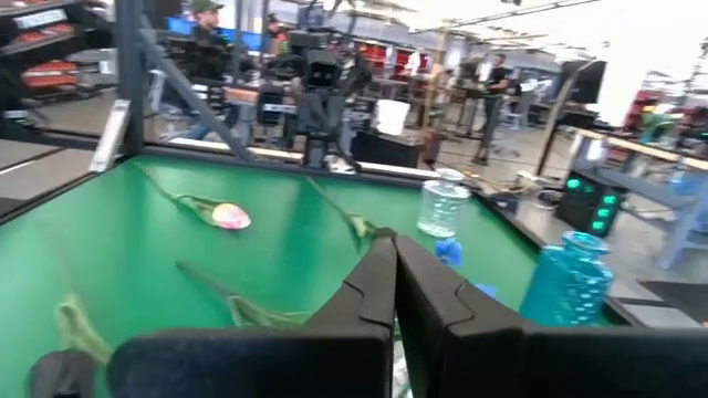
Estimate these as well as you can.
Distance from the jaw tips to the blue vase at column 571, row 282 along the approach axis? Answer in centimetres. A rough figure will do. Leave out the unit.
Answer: 15
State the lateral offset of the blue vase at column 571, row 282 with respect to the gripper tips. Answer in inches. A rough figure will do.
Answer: 6 right
